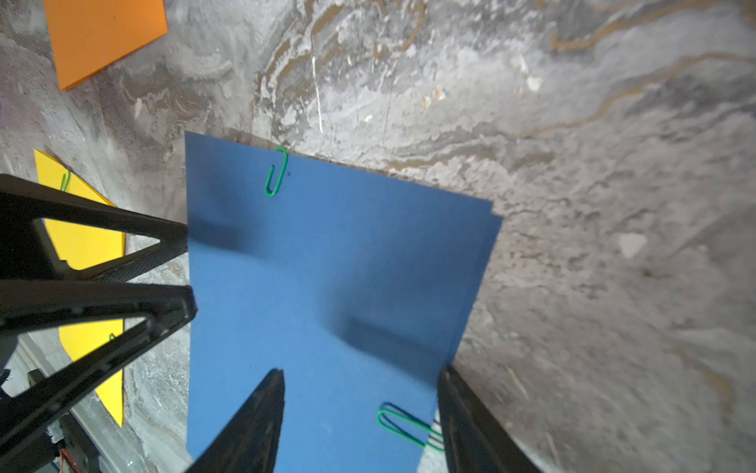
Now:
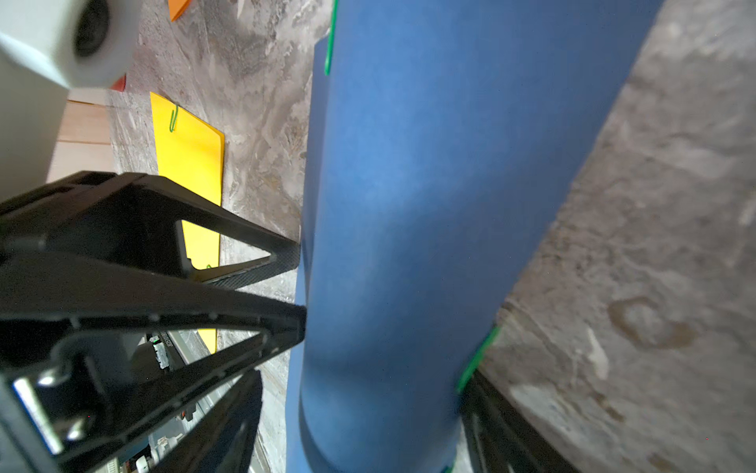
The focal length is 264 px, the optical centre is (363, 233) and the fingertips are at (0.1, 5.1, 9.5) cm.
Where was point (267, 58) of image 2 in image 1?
[166, 163]
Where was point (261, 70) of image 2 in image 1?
[160, 171]
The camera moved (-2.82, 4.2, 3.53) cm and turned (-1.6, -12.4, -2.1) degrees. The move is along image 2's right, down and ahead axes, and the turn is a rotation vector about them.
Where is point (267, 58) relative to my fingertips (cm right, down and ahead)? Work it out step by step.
In image 1: (166, 163)
Lens distortion: small
Corrected for the turn = (166, 163) rotated by (1.6, 12.4, 2.1) degrees = (245, 159)
Shift in y = 159 − 58 = 101 px
Pixels from centre = 159 − 233 = -74 px
Depth = (focal length × move down − pixels from centre × move ahead) / shift = (264 × 4.2 − (-74) × 3.53) / 101 = (1108.8 − (-261.22)) / 101 = 1370.02 / 101 = 13.6 cm
Right of the camera ≈ -4.9 cm
Down from the camera ≈ -8.4 cm
Offset = (right, down, depth) − fingertips = (-4.9, -8.4, 13.6) − (0.1, 5.1, 9.5) = (-5.0, -13.5, 4.1) cm
Between the fingers? no
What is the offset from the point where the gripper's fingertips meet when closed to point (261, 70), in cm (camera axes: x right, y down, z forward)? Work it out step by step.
In image 1: (160, 171)
Lens distortion: small, but non-square pixels can throw off triangulation
Depth by eye ≈ 15.0 cm
Right of the camera ≈ -5.7 cm
Down from the camera ≈ -8.6 cm
Offset = (right, down, depth) − fingertips = (-5.7, -8.6, 15.0) − (0.1, 5.1, 9.5) = (-5.8, -13.7, 5.5) cm
Between the fingers? no
